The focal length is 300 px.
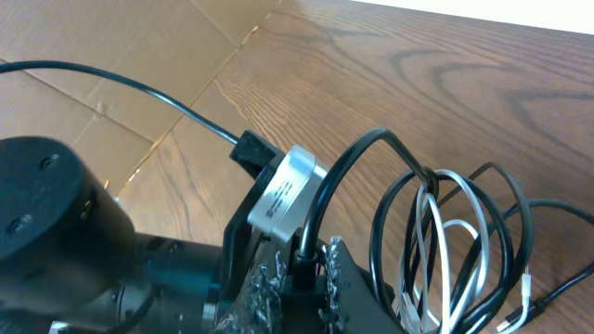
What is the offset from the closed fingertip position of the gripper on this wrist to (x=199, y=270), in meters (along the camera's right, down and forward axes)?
(-0.051, 0.022, 0.068)

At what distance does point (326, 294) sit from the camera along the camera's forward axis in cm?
6.4

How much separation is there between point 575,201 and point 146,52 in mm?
888

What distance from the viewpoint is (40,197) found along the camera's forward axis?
4.28 inches

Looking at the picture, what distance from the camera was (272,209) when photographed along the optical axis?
14.9 centimetres

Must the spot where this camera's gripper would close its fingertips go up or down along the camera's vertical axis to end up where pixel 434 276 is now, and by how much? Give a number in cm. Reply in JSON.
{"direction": "down", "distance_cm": 8.4}

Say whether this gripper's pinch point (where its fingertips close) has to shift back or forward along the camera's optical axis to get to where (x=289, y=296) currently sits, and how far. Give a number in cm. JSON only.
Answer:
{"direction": "back", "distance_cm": 3.1}

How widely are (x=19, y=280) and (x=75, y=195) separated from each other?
3.4 centimetres

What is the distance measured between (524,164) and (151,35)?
2.730 feet

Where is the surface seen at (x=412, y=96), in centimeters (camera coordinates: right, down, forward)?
(17.5, -10.1, 44.4)

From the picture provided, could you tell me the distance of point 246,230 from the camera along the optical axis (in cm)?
16.2

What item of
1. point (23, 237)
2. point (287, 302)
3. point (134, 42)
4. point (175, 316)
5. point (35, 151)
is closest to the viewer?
point (287, 302)

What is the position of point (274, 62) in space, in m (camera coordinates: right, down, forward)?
(-0.048, -0.250, 0.730)

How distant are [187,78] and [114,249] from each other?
81.6 cm

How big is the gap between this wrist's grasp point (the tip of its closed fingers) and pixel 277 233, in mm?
57

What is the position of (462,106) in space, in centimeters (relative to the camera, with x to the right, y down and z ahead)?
(22.0, -7.8, 39.1)

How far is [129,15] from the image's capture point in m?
0.727

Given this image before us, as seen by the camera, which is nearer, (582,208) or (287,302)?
(287,302)

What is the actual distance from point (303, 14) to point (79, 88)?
1.950ft

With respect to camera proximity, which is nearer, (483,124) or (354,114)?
(483,124)

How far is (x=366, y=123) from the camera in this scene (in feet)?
1.554

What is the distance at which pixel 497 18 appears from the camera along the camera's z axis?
0.415m

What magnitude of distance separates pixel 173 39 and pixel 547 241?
2.842 ft

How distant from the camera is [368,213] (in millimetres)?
401

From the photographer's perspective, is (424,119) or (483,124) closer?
(483,124)

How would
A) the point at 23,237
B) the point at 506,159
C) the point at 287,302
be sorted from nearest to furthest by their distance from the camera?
1. the point at 287,302
2. the point at 23,237
3. the point at 506,159

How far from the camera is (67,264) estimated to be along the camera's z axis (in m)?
0.116
